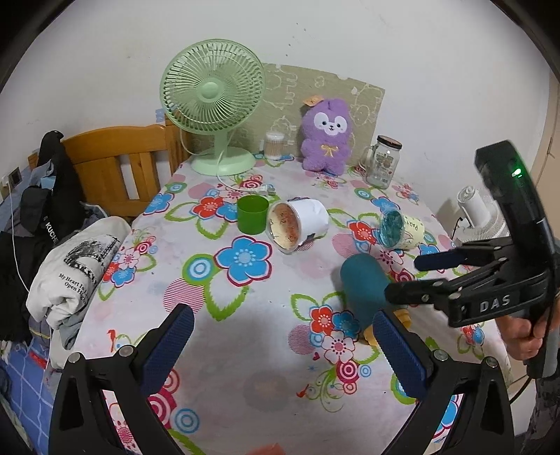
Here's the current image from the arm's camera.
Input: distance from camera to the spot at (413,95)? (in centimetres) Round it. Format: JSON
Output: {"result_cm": 46}
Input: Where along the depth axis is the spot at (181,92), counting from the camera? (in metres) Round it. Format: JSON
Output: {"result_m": 0.30}
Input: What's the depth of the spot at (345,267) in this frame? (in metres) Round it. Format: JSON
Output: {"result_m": 0.26}
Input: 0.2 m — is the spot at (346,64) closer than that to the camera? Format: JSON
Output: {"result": false}
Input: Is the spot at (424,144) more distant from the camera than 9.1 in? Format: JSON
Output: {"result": true}
